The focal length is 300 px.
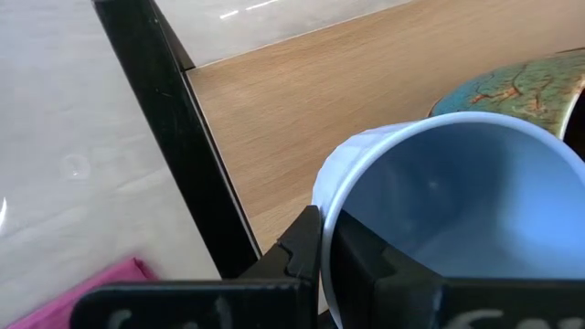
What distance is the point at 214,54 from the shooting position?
0.262m

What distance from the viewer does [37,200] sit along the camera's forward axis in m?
0.244

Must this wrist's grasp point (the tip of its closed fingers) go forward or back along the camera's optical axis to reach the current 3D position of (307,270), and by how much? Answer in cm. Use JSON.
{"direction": "back", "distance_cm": 4.9}

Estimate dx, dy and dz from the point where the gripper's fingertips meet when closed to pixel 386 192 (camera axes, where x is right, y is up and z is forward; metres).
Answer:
(0.037, 0.006, 0.042)

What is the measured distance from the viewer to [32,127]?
233 mm

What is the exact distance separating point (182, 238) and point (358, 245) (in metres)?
0.251

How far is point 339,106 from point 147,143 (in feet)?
0.565

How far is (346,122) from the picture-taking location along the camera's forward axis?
268mm

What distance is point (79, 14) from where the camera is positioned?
227mm

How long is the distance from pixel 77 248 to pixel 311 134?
0.755 feet

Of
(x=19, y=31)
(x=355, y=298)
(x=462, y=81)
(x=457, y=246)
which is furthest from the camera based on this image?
(x=462, y=81)

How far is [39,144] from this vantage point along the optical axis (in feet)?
0.776

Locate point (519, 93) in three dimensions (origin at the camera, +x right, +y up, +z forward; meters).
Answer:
(0.121, 0.040, 0.158)

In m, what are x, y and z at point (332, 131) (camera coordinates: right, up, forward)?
(0.033, 0.033, 0.265)

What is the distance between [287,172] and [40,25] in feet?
0.721

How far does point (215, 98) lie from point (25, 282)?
0.757 feet

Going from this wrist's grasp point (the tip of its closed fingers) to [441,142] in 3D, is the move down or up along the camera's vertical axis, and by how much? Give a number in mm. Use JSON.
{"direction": "up", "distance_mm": 30}

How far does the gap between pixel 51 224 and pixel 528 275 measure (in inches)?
12.89

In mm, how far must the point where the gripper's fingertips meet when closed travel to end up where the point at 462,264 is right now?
71

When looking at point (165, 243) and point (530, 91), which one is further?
point (165, 243)

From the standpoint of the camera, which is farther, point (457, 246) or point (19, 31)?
point (19, 31)

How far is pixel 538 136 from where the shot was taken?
8.8 cm

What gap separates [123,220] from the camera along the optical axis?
26.7 cm

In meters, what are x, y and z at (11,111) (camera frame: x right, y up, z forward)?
(-0.219, 0.043, 0.227)

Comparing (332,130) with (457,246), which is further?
(332,130)

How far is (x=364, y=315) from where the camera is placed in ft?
0.205

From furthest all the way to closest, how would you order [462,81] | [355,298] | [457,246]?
[462,81], [457,246], [355,298]
